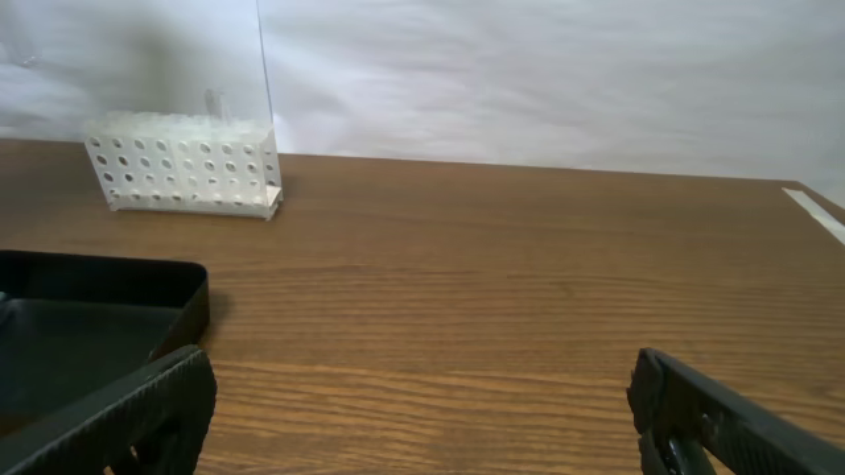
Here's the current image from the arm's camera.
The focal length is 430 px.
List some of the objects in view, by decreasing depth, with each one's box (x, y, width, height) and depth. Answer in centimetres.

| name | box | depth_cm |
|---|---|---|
| white perforated rack | [86, 112, 197, 107] | 44.5 |
| black plastic tray | [0, 251, 209, 186] | 32.6 |

